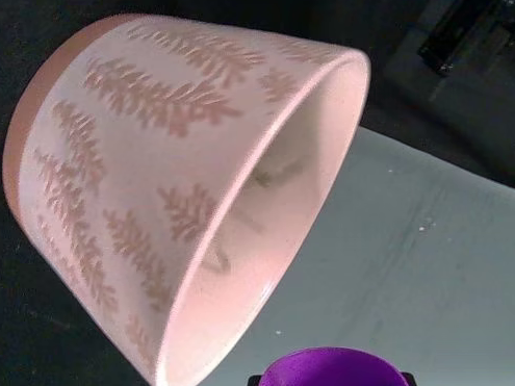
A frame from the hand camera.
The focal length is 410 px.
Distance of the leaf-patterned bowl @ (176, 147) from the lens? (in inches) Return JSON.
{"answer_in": 3.9}

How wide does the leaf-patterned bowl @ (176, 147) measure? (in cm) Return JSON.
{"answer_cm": 13.4}

